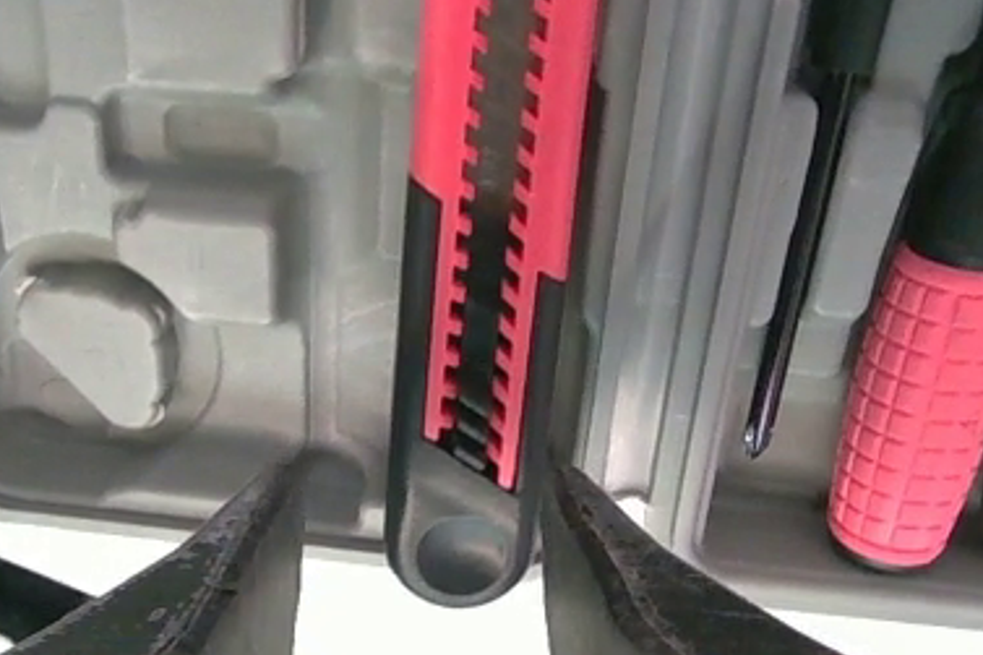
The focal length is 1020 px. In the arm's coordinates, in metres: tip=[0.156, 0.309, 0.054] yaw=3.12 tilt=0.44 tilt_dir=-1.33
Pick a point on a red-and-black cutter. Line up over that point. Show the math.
Red-and-black cutter: at (491, 131)
Where the gripper would land: (427, 451)
Gap right in the image ≈ 0.008 m
Gap up in the image ≈ 0.047 m
Image right, in the arm's axes = (cos(yaw), sin(yaw)) = (cos(3.12), sin(3.12)) = (-1.000, 0.022)
Image up, in the arm's axes = (-sin(yaw), cos(yaw)) = (-0.022, -1.000)
Move = gap right * image right + gap up * image up = 0.008 * (-1.000, 0.022) + 0.047 * (-0.022, -1.000) = (-0.009, -0.047) m
Goal = tip + move = (0.156, 0.309) + (-0.009, -0.047) = (0.147, 0.262) m
Distance to move = sqrt((-0.009)^2 + (-0.047)^2) = 0.048 m
Lined up before the move (within 0.02 m)? 0.048 >= 0.02, so no
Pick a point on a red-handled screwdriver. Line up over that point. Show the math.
Red-handled screwdriver: at (919, 405)
Where the gripper would land: (427, 451)
Gap right in the image ≈ 0.076 m
Gap up in the image ≈ 0.006 m
Image right, in the arm's axes = (cos(yaw), sin(yaw)) = (cos(3.12), sin(3.12)) = (-1.000, 0.022)
Image up, in the arm's axes = (-sin(yaw), cos(yaw)) = (-0.022, -1.000)
Move = gap right * image right + gap up * image up = 0.076 * (-1.000, 0.022) + 0.006 * (-0.022, -1.000) = (-0.076, -0.004) m
Goal = tip + move = (0.156, 0.309) + (-0.076, -0.004) = (0.080, 0.305) m
Distance to move = sqrt((-0.076)^2 + (-0.004)^2) = 0.076 m
Lined up before the move (within 0.02 m)? 0.076 >= 0.02, so no
